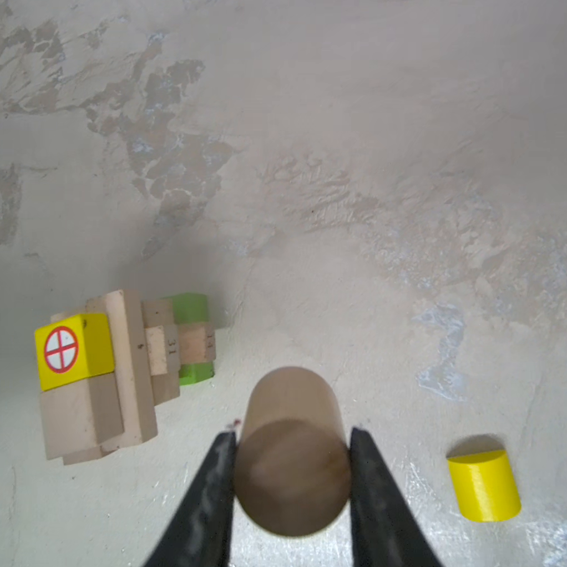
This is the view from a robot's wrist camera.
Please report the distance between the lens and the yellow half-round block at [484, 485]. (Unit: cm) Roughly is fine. approx. 22 centimetres
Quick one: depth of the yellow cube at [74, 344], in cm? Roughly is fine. approx. 18 centimetres
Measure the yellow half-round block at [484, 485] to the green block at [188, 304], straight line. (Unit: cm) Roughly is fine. approx. 22 centimetres
